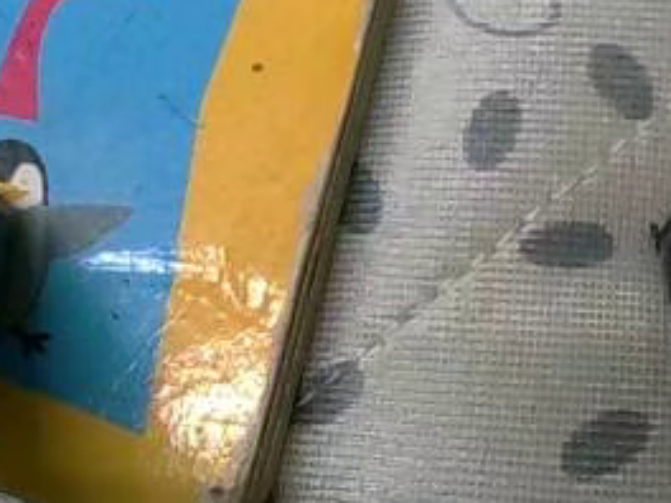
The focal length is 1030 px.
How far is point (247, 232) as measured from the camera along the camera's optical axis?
0.100 metres

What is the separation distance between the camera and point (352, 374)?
0.331 ft

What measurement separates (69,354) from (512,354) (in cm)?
4.2

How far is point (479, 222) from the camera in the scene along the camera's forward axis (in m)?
0.103

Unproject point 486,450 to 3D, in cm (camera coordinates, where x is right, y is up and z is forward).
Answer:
(1.4, -1.8, 9.8)

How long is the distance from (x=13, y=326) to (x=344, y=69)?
0.136 feet

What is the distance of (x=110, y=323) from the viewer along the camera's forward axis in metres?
0.100

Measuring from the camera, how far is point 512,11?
4.17 inches

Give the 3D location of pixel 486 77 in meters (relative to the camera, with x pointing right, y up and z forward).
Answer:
(0.015, 0.018, 0.105)

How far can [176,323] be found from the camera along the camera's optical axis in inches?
3.88

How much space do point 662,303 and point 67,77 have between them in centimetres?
6.3

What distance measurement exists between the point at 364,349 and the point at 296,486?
0.014m

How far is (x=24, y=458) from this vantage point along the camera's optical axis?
0.099 meters

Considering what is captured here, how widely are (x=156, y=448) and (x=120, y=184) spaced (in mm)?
26

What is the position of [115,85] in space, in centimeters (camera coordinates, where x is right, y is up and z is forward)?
(-2.3, 1.7, 10.5)

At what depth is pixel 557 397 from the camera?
0.099 m

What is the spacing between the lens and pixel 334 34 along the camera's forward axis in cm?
10.3

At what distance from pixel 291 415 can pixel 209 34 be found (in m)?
0.039
